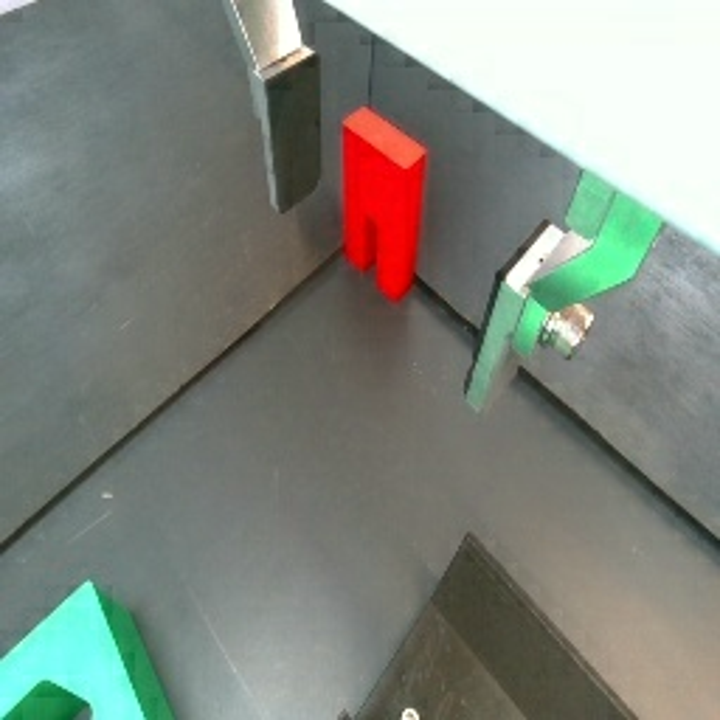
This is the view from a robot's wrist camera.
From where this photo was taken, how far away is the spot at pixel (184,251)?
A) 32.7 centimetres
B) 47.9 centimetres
A
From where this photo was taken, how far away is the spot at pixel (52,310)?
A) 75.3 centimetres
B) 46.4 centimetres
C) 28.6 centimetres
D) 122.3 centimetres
C
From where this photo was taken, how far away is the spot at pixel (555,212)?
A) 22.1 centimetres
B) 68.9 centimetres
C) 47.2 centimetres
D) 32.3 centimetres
D
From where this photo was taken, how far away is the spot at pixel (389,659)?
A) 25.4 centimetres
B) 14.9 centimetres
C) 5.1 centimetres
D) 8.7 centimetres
A
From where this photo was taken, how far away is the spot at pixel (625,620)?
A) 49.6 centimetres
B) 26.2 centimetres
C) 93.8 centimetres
B
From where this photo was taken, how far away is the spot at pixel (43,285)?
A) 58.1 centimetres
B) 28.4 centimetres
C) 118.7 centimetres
B
